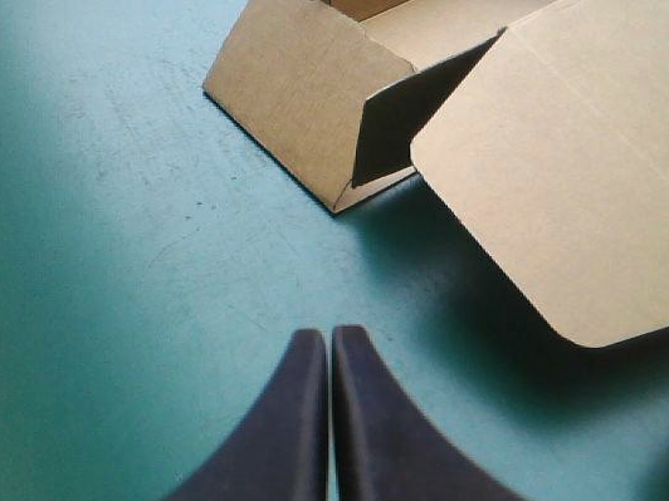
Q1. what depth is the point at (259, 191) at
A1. It's roughly 40.3 centimetres from the lens.

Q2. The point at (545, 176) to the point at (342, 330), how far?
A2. I'd say 17.7 centimetres.

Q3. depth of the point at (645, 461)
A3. Somewhere near 27.7 centimetres.

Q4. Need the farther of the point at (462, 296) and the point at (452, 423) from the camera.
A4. My answer is the point at (462, 296).

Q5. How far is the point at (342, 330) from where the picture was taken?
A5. I'd say 11.7 centimetres.

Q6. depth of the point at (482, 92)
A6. Maybe 28.4 centimetres.

